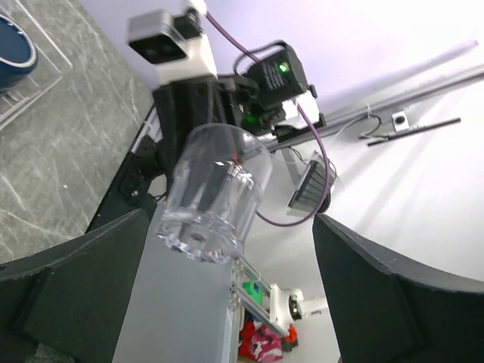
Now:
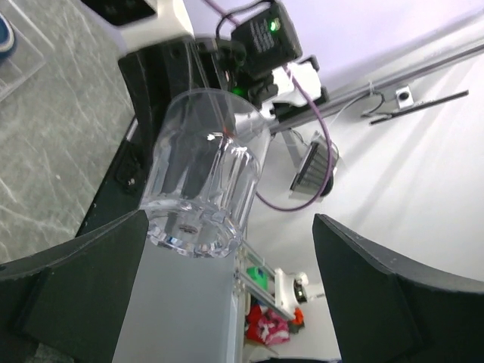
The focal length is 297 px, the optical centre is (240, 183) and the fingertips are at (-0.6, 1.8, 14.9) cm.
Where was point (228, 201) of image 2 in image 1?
[232, 217]
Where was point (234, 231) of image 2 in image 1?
[236, 243]
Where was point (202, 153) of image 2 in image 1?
[214, 176]
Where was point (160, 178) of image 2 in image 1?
[180, 194]
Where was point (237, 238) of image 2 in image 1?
[237, 249]
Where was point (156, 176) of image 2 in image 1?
[177, 192]
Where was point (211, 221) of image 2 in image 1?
[217, 232]
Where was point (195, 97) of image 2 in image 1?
[213, 129]
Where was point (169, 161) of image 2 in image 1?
[187, 181]
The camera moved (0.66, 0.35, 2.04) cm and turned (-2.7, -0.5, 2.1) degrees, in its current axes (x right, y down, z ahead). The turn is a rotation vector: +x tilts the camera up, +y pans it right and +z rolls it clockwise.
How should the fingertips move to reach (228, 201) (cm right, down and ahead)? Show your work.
Match in image 1: (232, 217)
Lens distortion: small
Corrected for the turn = (232, 217) rotated by (2.7, 0.5, -2.1) degrees = (236, 203)
Shift in x = 236 − 228 = 8 px, too small to triangulate
Estimated depth ≈ 17.0 cm
Right of the camera = (x − centre x) × depth ÷ focal length = (228 − 240) × 17.0 ÷ 297 = -0.7 cm
Down from the camera = (y − centre y) × depth ÷ focal length = (201 − 183) × 17.0 ÷ 297 = 1.0 cm
From the fingertips = (right, down, depth) − fingertips = (-0.7, 1.0, 17.0) − (-0.6, 1.8, 14.9) = (-0.1, -0.8, 2.1) cm
Would the fingertips close on that exact spot? no
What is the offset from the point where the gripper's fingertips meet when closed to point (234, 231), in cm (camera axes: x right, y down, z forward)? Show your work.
Match in image 1: (236, 243)
Lens distortion: small
Corrected for the turn = (236, 243) rotated by (2.7, 0.5, -2.1) degrees = (241, 229)
Shift in x = 241 − 234 = 7 px, too small to triangulate
Estimated depth ≈ 17.3 cm
Right of the camera = (x − centre x) × depth ÷ focal length = (234 − 240) × 17.3 ÷ 297 = -0.3 cm
Down from the camera = (y − centre y) × depth ÷ focal length = (231 − 183) × 17.3 ÷ 297 = 2.8 cm
From the fingertips = (right, down, depth) − fingertips = (-0.3, 2.8, 17.3) − (-0.6, 1.8, 14.9) = (0.3, 1.0, 2.4) cm
Would the fingertips close on that exact spot? no
